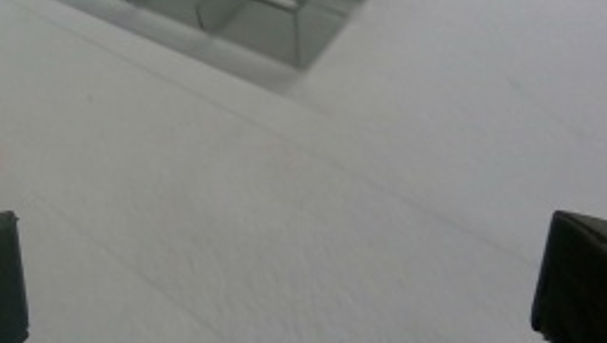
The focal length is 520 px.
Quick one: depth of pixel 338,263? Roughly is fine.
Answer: Maybe 8 in.
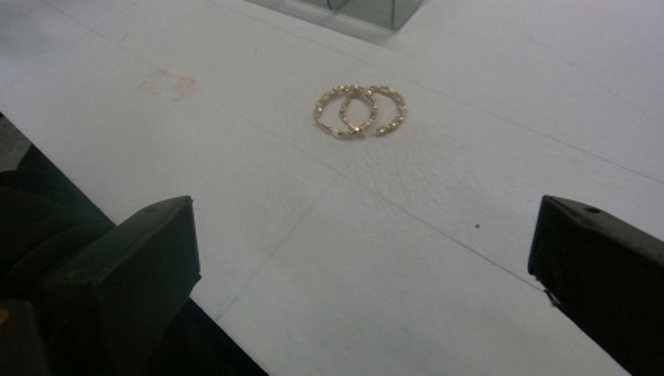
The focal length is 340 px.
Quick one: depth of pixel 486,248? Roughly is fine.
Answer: Maybe 7 in.
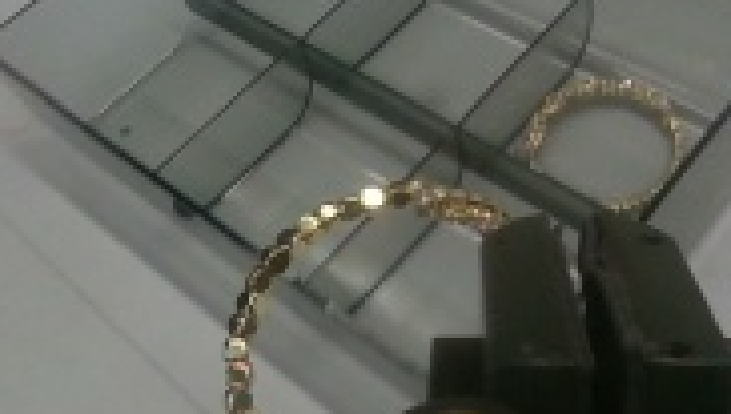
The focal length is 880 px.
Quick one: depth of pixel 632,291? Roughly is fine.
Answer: Maybe 3 in.
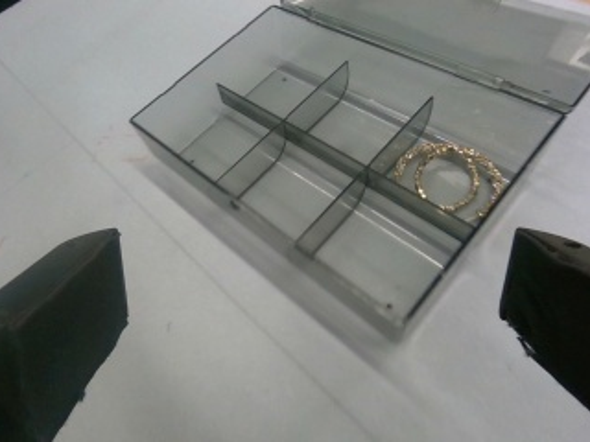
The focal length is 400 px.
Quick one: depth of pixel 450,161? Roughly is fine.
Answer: Maybe 9 in.
